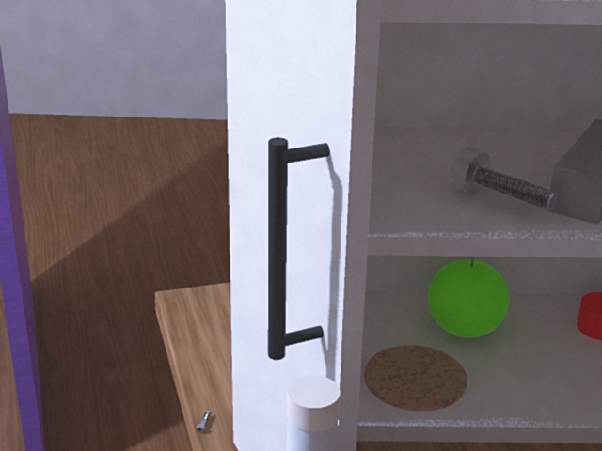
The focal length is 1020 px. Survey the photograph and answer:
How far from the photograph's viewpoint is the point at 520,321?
1.031m

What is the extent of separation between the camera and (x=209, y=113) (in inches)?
143.10

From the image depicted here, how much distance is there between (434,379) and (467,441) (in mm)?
69

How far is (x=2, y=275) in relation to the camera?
1763 millimetres

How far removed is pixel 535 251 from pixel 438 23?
252 millimetres

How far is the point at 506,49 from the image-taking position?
0.949 m

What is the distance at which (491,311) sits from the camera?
96.6 cm

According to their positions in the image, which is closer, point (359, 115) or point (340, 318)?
point (359, 115)

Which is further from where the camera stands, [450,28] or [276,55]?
[450,28]

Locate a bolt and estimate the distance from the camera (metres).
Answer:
(481, 175), 0.842 metres

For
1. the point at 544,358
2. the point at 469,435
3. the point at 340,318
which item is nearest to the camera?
the point at 340,318

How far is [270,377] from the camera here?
0.754 metres

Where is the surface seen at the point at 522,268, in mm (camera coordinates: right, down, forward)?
(230, 44, 1063)

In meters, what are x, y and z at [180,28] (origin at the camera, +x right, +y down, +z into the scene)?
(-0.412, -0.672, 3.489)

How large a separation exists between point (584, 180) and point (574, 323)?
0.264 m

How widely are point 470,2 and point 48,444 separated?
5.484 ft

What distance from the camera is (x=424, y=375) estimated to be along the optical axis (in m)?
0.943

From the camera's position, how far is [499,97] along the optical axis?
971 millimetres
